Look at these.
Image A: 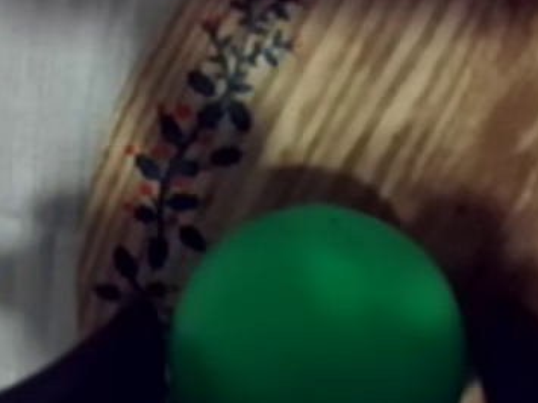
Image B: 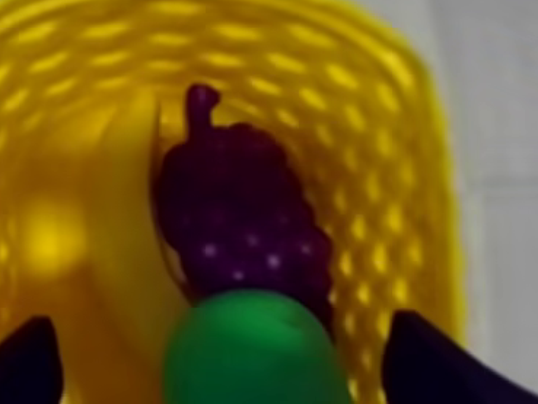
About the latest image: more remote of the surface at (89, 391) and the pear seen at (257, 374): The surface at (89, 391)
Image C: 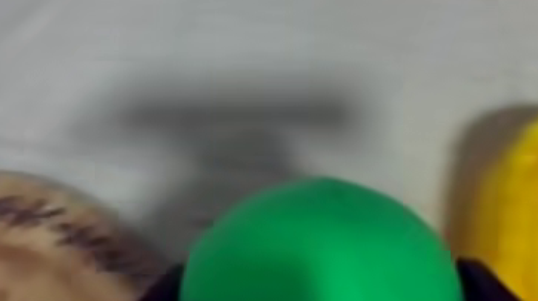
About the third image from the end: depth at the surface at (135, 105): 0.139 m
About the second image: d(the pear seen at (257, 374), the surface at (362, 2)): 0.223 m
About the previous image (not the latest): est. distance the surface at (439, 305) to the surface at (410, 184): 0.047 m
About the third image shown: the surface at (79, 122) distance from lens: 0.380 m
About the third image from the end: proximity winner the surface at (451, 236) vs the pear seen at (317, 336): The pear seen at (317, 336)
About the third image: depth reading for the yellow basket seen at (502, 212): 0.290 m
